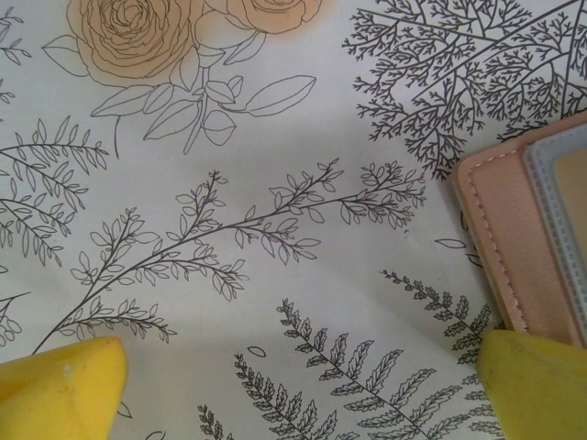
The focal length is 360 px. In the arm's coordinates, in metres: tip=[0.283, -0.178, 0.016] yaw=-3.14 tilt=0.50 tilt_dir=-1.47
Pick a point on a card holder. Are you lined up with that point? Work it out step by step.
Card holder: pixel (502, 211)
Spot straight below the gripper: (304, 347)
Offset right in the picture ≈ 0.050 m
Offset up in the picture ≈ 0.036 m
Picture right, in the arm's axes = (cos(yaw), sin(yaw)) = (cos(-3.14), sin(-3.14)) = (-1.000, -0.002)
Picture up, in the arm's axes = (-sin(yaw), cos(yaw)) = (0.002, -1.000)
Move = offset right × picture right + offset up × picture up = 0.050 × (-1.000, -0.002) + 0.036 × (0.002, -1.000) = (-0.050, -0.036) m
Goal = tip + move = (0.283, -0.178) + (-0.050, -0.036) = (0.233, -0.214) m
Distance to move = √((-0.050)² + (-0.036)²) = 0.062 m
Lined up (within 0.02 m)? 0.062 ≥ 0.02, so no
